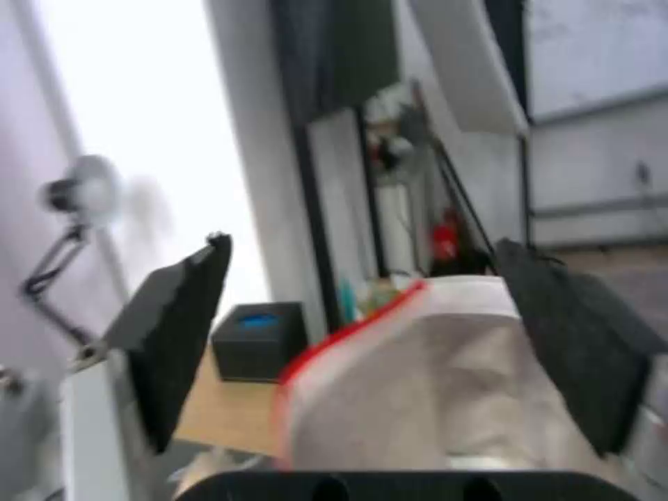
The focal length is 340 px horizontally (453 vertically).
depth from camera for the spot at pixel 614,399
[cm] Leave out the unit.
7.8
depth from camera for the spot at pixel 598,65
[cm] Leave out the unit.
227.9
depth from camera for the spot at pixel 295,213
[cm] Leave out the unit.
89.9
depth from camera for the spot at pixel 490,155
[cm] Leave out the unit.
274.0
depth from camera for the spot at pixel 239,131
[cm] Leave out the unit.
73.4
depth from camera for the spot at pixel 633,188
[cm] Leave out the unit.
253.2
